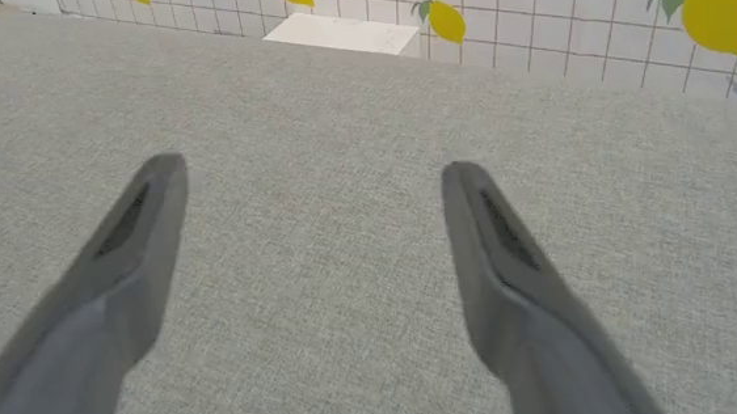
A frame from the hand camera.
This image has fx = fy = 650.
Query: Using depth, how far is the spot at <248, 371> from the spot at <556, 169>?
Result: 17.5 centimetres.
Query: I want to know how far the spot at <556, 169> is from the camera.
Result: 32.3 centimetres.
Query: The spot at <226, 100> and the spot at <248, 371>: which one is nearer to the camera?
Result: The spot at <248, 371>.
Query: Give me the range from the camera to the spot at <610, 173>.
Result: 32.1 centimetres.
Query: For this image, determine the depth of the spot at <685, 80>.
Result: 83.3 centimetres.
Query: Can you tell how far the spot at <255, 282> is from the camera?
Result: 27.1 centimetres.
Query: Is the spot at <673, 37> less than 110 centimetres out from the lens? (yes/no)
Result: Yes.
